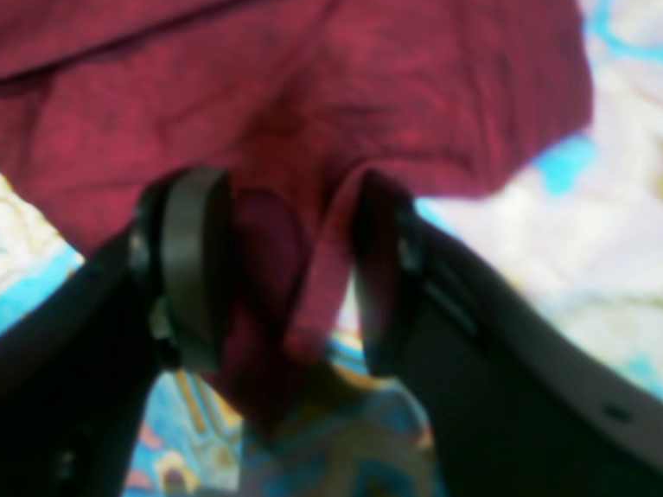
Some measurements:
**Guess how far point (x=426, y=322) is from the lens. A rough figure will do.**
around 9 cm

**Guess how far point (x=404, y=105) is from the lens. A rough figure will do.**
around 11 cm

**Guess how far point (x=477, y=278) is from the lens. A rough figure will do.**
around 8 cm

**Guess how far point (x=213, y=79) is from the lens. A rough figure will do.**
around 12 cm

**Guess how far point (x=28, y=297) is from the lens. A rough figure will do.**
around 15 cm

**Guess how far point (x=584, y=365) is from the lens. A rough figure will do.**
around 7 cm

